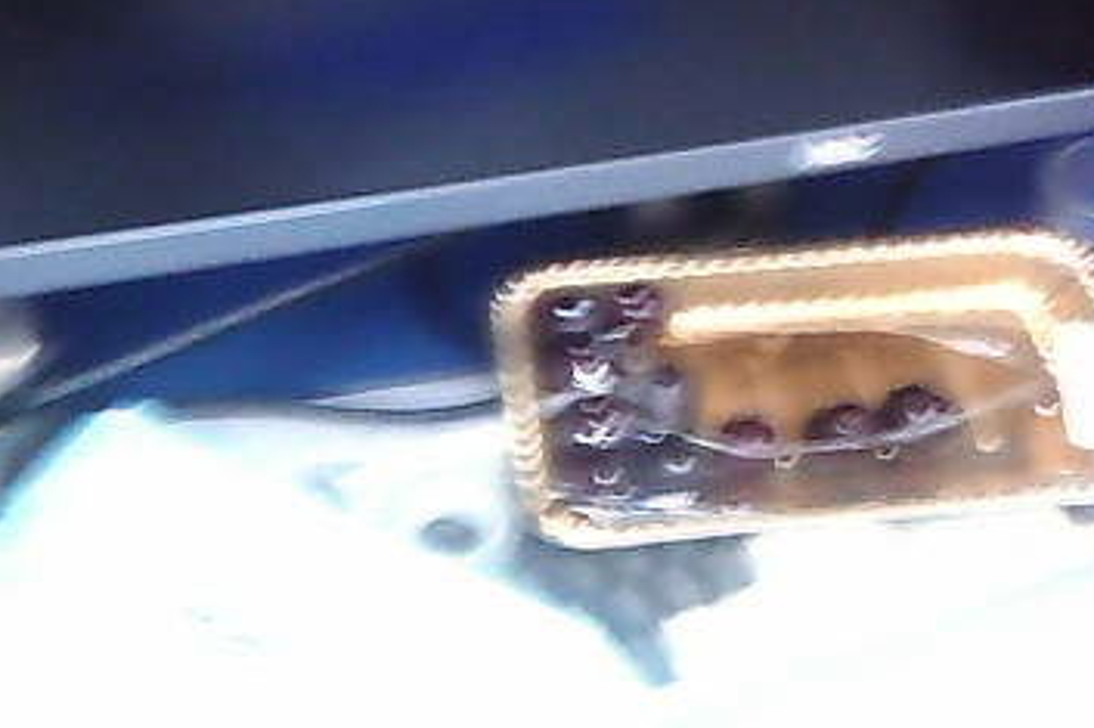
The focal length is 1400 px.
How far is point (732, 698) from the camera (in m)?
0.478
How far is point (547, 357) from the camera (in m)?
0.523
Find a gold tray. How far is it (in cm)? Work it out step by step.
Location: (773, 336)
Opposite edges: (506, 411), (1056, 363)
Apparent span = √((1056 − 506)² + (411 − 363)²) = 552 px
True span ≈ 20.6 cm
Depth = focal length × true span ÷ apparent span = 1400 × 20.6 ÷ 552 = 52.2 cm
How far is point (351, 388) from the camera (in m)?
0.648
